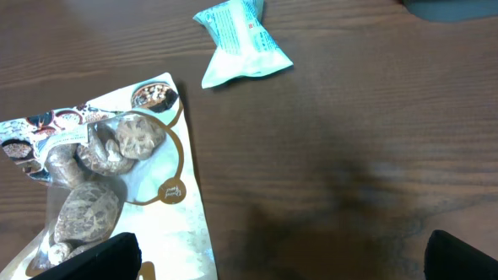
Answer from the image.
Mirror this picture across its vertical midline: is the mushroom snack pack @ (x=102, y=148) now right or left of centre? Answer: right
Of the teal snack pack @ (x=248, y=55) or the mushroom snack pack @ (x=102, y=148), which one would someone be wrong to call the one on the right in this photo? Answer: the mushroom snack pack
With y pointing up, when moving the mouse from the mushroom snack pack @ (x=102, y=148) to the teal snack pack @ (x=248, y=55), is the vertical offset positive or negative? Answer: positive
If the image is read out row by row starting from the top, is the mushroom snack pack @ (x=102, y=148) reached after the teal snack pack @ (x=248, y=55)? Answer: yes
